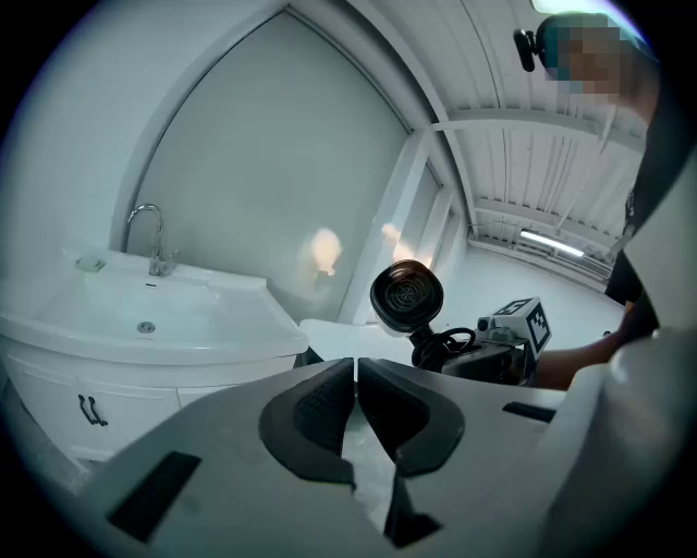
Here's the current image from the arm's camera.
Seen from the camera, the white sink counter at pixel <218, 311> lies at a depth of 20.5in.
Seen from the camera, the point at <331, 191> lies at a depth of 40.6in.
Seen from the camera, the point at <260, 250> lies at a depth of 33.7in.
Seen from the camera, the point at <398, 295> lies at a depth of 5.8in.
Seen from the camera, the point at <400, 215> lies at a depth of 53.5in.
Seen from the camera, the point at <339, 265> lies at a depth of 51.6in.
